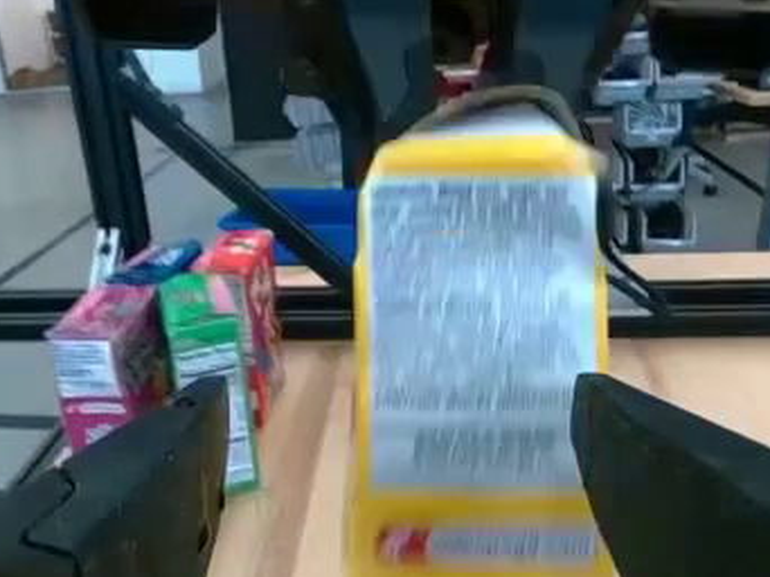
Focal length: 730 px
Picture-wise, does getting the small green box at x=197, y=298 to the yellow box at x=482, y=575 require moving it down or up?
Answer:
down
Against the yellow box at x=482, y=575 as a reference, what is the depth of the small green box at x=197, y=298 relative to the camera? Answer farther or closer.
Answer:
farther
is the small green box at x=197, y=298 on the left of the claw?
Answer:
Yes
Name the horizontal side of the gripper, as seen in the picture, where the yellow box at x=482, y=575 is.
Answer:
right
